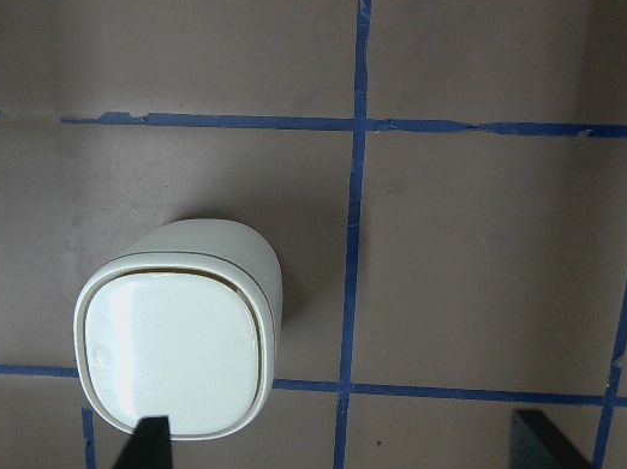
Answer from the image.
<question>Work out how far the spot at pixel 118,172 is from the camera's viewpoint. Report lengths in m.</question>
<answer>0.466 meters</answer>
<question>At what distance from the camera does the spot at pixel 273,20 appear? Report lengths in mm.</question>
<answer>428 millimeters</answer>
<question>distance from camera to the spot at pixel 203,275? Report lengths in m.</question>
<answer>0.343 meters</answer>
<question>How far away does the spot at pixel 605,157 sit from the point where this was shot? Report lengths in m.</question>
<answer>0.445 meters</answer>
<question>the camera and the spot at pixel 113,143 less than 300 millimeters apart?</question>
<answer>no</answer>
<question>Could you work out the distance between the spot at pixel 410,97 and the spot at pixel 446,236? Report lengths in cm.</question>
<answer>11.9 centimeters</answer>
